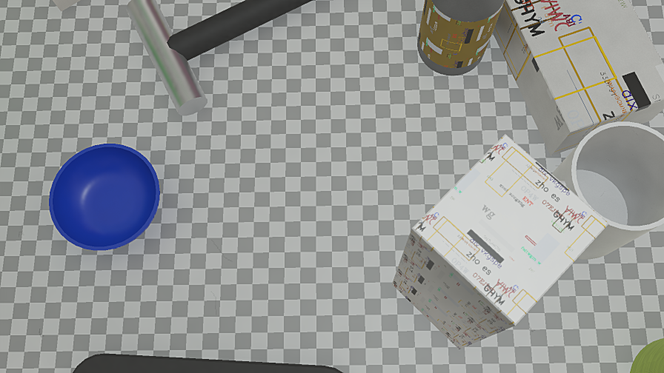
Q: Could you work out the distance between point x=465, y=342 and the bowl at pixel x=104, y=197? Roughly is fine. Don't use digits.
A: twelve inches
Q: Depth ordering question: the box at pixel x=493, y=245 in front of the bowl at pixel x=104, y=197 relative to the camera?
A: yes
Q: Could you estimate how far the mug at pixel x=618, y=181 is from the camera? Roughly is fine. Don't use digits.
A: twenty-two inches
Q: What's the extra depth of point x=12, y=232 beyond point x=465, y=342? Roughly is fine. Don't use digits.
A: three inches
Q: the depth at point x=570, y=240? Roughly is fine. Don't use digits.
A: fourteen inches
